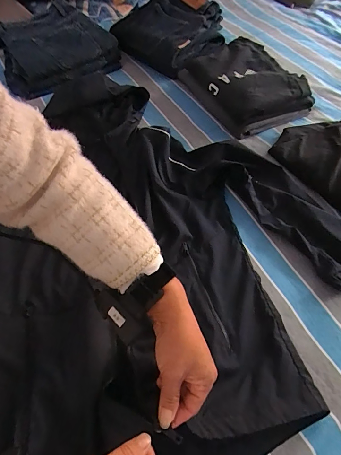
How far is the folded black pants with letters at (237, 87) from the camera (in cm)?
82.4
